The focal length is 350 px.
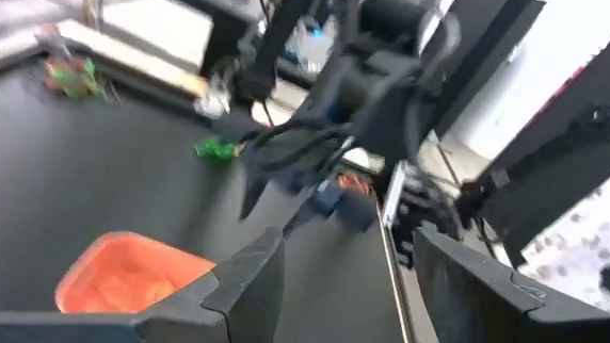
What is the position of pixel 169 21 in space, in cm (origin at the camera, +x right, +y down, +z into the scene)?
(-116.4, -128.6, 303.7)

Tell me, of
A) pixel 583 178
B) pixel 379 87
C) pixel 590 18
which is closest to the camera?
pixel 379 87

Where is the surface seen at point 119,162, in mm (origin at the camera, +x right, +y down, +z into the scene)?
(-280, -13, 533)

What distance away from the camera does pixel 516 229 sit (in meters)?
2.495

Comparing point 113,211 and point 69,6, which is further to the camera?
point 69,6

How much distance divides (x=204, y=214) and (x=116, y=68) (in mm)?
386

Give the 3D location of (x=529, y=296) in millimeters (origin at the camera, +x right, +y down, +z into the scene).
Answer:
(42, 23, 61)

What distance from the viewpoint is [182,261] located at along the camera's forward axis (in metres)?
0.390

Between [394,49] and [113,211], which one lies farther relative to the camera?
[113,211]

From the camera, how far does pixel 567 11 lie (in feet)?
10.635

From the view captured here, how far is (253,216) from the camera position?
56.8 cm

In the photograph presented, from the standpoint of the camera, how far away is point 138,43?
2.530m

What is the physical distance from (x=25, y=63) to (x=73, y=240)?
1.273ft

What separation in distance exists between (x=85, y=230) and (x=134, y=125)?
0.801 ft

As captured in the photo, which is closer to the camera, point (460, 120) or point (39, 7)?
point (39, 7)

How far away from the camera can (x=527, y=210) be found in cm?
245.1

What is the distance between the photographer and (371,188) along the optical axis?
79.2 cm

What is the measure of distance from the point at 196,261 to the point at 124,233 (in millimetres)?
122

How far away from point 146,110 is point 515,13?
26.87 inches

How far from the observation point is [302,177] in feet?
0.924

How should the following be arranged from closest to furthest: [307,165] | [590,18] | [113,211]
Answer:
[307,165] < [113,211] < [590,18]

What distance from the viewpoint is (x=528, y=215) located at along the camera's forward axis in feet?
7.957

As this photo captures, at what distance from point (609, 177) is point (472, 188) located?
5.874 feet
